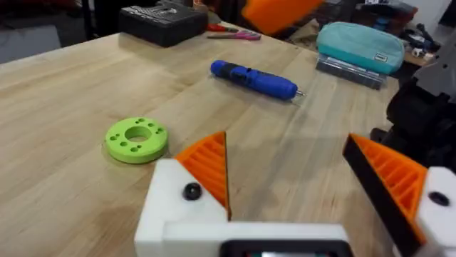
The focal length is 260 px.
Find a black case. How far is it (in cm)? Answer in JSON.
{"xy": [163, 21], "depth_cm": 69.0}
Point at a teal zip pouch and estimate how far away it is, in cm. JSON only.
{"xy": [362, 43], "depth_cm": 75.6}
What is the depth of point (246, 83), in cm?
59.0
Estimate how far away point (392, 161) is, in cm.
15.2
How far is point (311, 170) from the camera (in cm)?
42.1
